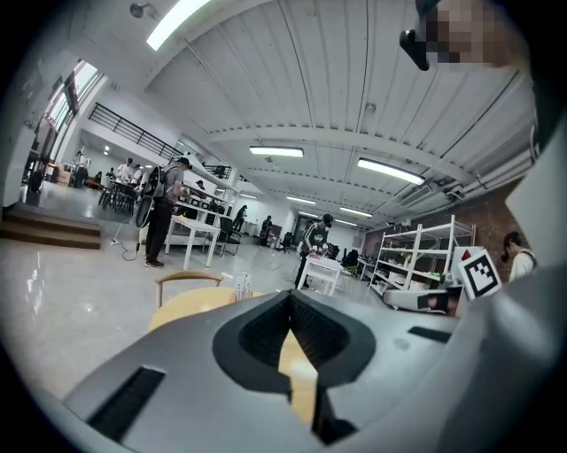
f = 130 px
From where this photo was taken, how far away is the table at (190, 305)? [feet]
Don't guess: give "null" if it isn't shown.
1.2 ft
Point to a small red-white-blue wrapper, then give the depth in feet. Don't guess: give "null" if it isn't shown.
null
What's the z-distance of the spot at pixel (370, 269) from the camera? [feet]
17.0 ft
